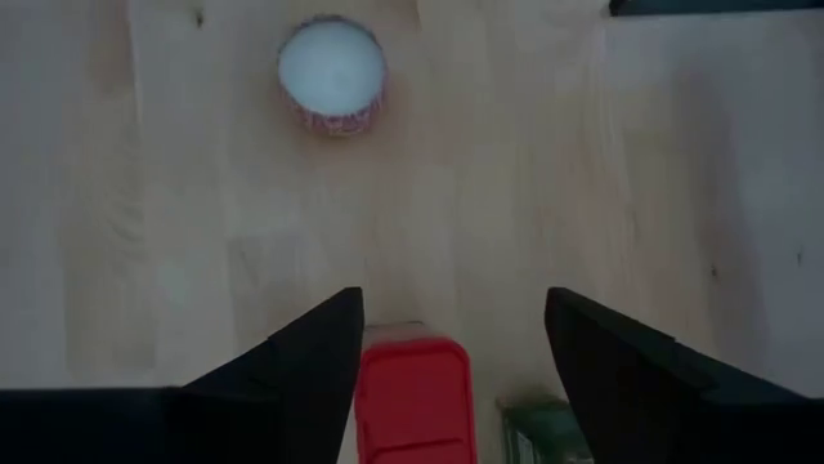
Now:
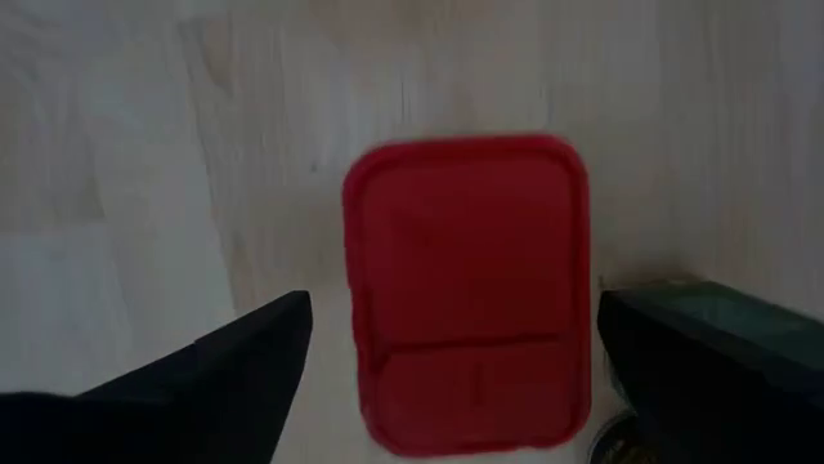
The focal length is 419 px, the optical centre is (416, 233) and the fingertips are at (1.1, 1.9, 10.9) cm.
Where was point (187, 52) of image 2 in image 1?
[231, 258]
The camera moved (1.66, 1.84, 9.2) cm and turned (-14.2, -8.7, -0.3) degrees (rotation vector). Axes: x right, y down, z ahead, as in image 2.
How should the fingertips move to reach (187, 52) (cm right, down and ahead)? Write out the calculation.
In image 1: (231, 258)
Lens distortion: small
With the camera's turn undone = (231, 258) rotated by (14.2, 8.7, 0.3) degrees = (301, 154)
Parallax in x = 301 − 187 = 114 px
Pixels from centre = 301 − 416 = -115 px
Depth = (focal length × move right − pixels from centre × move ahead) / parallax = (419 × 1.66 − (-115) × 9.2) / 114 = (695.54 − (-1058)) / 114 = 1753.54 / 114 = 15.4 cm
Right of the camera = (x − centre x) × depth / focal length = (187 − 416) × 15.4 / 419 = -8.4 cm
Down from the camera = (y − centre y) × depth / focal length = (52 − 233) × 15.4 / 419 = -6.7 cm
From the fingertips = (right, down, depth) − fingertips = (-8.4, -6.7, 15.4) − (1.1, 1.9, 10.9) = (-9.5, -8.6, 4.5) cm
Between the fingers? no
